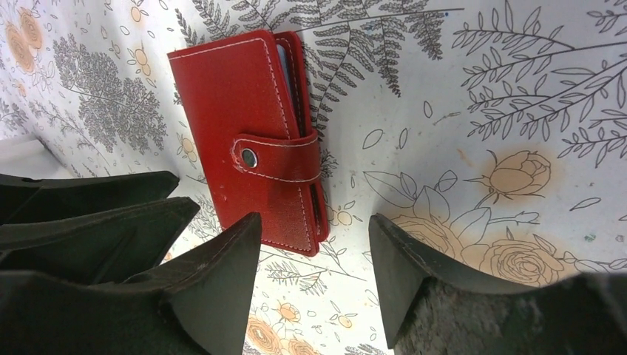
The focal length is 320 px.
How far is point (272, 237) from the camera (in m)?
0.170
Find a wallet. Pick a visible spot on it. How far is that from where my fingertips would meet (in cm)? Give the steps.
Where the fingertips would meet: pixel (314, 220), depth ≈ 14.9 cm
Wallet: pixel (245, 100), depth ≈ 13.8 cm
Forward = object depth - fingertip depth = 13.8 - 14.9 = -1.1 cm
Right of the fingertips ≈ -3.0 cm
Down from the fingertips ≈ -5.3 cm
Total distance = √(forward² + right² + down²) = √((-1.1)² + (-3.0)² + (-5.3)²) = 6.2 cm
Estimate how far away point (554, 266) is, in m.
0.119
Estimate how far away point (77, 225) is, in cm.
15.6
